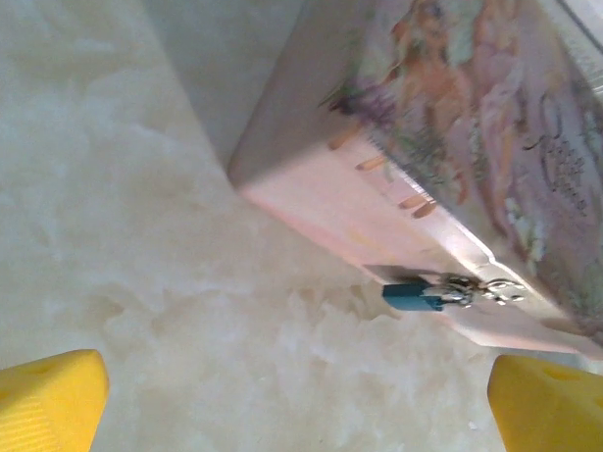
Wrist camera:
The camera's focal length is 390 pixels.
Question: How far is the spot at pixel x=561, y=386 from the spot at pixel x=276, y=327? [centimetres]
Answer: 13.2 centimetres

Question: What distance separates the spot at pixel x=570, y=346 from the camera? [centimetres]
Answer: 22.2 centimetres

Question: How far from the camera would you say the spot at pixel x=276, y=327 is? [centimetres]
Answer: 18.9 centimetres

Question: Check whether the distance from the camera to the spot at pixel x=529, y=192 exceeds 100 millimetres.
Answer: Yes

